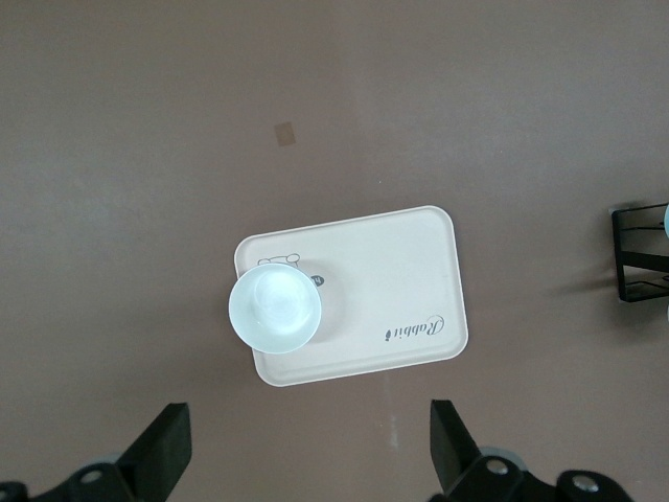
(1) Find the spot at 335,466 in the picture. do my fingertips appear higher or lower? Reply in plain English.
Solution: In the picture, the fingertips appear higher than the spot at 335,466.
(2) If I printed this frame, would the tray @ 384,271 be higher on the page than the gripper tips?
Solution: Yes.
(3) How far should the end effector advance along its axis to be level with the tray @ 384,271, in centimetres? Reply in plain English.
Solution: The forward offset of the tray @ 384,271 from the gripper's fingertips along the gripper's axis is 40.8cm.
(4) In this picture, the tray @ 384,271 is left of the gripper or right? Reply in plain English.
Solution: In the photo, the tray @ 384,271 is found to the right of the gripper.
